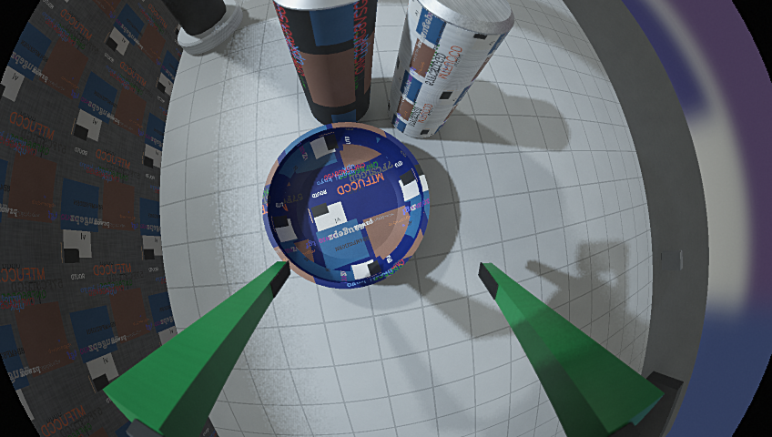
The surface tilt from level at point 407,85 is 90°.
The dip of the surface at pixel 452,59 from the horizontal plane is 90°.
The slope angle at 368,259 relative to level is 40°.
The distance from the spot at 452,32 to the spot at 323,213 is 151 mm.
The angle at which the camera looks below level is 83°.
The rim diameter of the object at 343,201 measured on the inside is 108 mm.
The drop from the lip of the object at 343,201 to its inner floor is 27 mm.
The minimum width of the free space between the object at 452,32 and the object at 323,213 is 21 mm.
